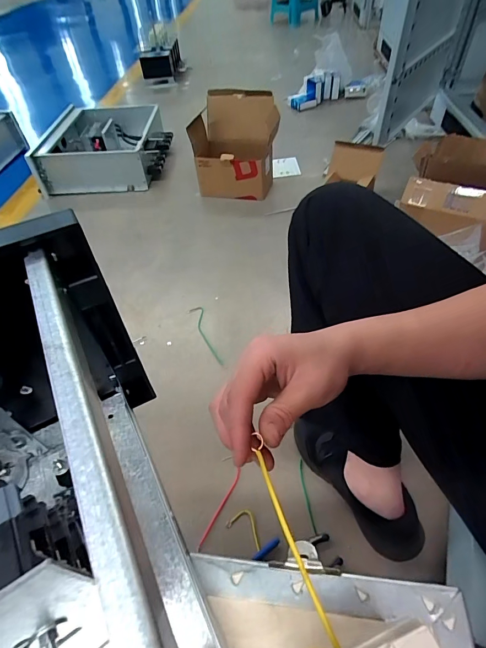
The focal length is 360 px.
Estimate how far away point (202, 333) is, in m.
1.00
